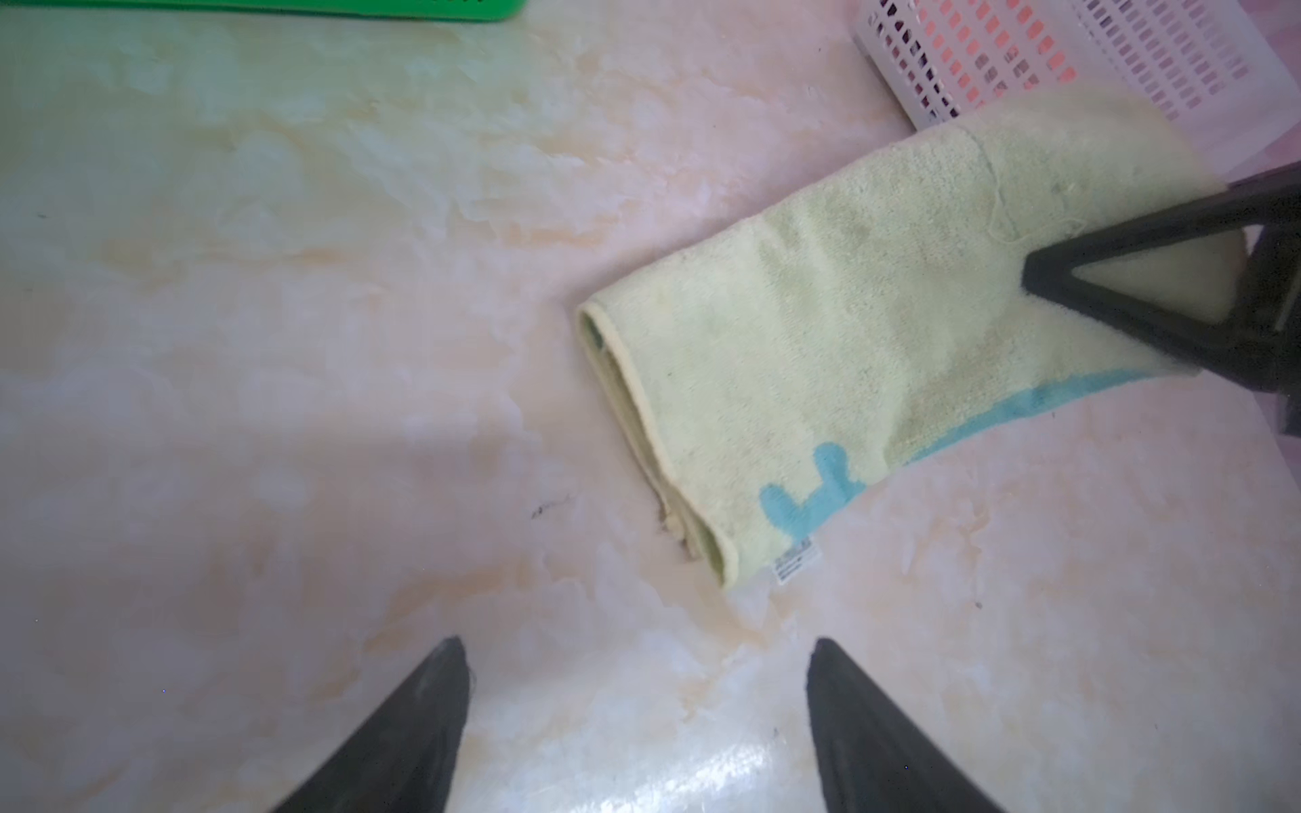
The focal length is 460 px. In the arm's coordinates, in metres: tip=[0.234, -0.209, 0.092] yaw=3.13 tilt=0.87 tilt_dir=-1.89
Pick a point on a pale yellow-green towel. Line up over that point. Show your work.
Pale yellow-green towel: at (820, 345)
Where the gripper would land: (552, 630)
Offset right in the image ≈ 0.110 m
Offset up in the image ≈ 0.110 m
Image right, in the arm's axes = (cos(yaw), sin(yaw)) = (cos(3.13), sin(3.13)) = (-1.000, 0.012)
Image up, in the arm's axes = (-sin(yaw), cos(yaw)) = (-0.012, -1.000)
Move = offset right * image right + offset up * image up = 0.110 * (-1.000, 0.012) + 0.110 * (-0.012, -1.000) = (-0.111, -0.109) m
Target = tip + move = (0.234, -0.209) + (-0.111, -0.109) = (0.123, -0.318) m
Distance to move = sqrt((-0.111)^2 + (-0.109)^2) = 0.156 m
Lined up before moving (within 0.02 m)? 0.156 >= 0.02, so no
